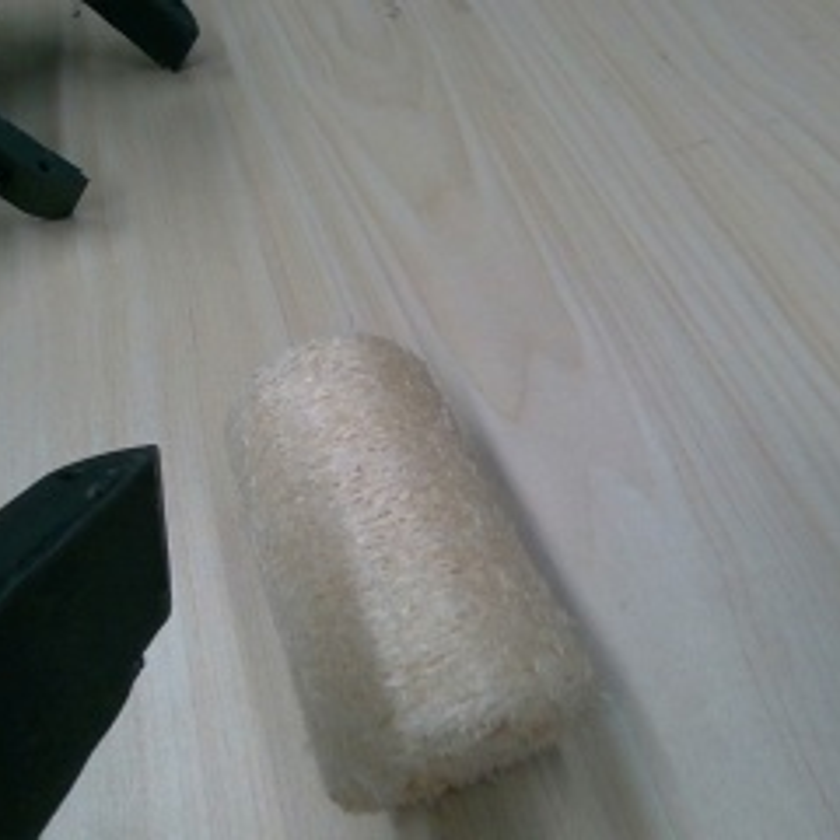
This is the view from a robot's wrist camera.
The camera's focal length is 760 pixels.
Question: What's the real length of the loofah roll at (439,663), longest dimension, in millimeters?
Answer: 83 mm

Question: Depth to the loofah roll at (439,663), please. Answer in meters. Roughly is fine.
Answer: 0.11 m

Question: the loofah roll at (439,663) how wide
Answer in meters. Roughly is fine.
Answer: 0.04 m

